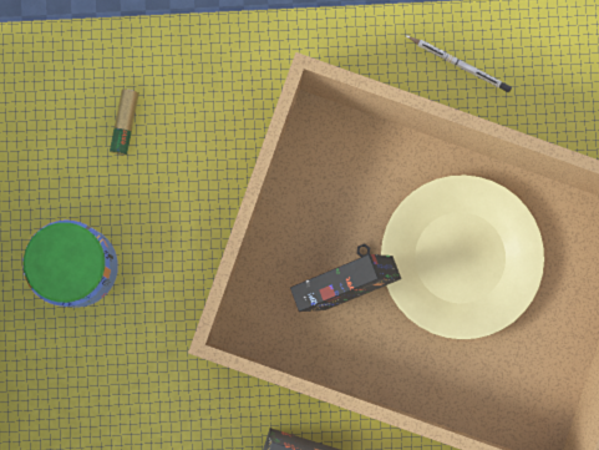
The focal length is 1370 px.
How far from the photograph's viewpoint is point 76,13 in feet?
7.026

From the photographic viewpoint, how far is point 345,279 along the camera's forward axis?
130.3cm

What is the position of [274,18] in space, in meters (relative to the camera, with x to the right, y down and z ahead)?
(-0.026, -0.214, 1.420)

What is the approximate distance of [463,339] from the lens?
4.591 feet

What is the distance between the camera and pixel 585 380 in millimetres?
1400

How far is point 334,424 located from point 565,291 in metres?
0.274

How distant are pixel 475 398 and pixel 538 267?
0.485ft

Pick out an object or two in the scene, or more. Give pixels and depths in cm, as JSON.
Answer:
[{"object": "pencil", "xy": [461, 64], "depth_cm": 141.6}, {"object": "battery", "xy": [123, 122], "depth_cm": 138.9}]

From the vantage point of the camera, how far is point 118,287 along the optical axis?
4.577ft

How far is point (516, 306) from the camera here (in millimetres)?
1387

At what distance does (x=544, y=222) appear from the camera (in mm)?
1411

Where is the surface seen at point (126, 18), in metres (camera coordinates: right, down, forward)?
(-0.178, -0.213, 1.415)

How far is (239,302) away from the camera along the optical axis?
4.576 ft
